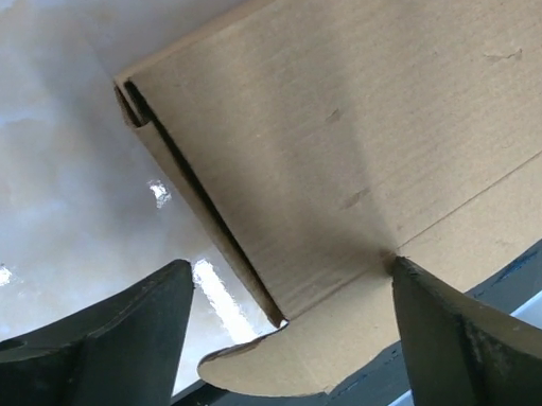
Between the box seen at 367,120 and point 312,216, how far is it, in cm? Leave out the unit.
Answer:
3.4
Which object, the box seen at 367,120 or point 532,303, has more distance to the camera?
Answer:
point 532,303
How far does the camera sit from point 250,206, in cm? Leave out the unit.
Answer:
12.2
how far is it point 532,303 to point 179,108
In cm, please. Leave out the unit.
Answer:
36.5
How far from point 282,195 is point 227,237, in cm? Leave out the unit.
Answer:
2.1
Point 179,108 and point 118,116: how much farther off is the second one, in cm? Leave out the unit.
Answer:
4.0
Give the depth of point 227,237 relative to the camera. In cm, please. Leave out the unit.
Answer:
12.6
depth from camera for point 282,195
In cm, please. Leave out the unit.
Answer:
12.4
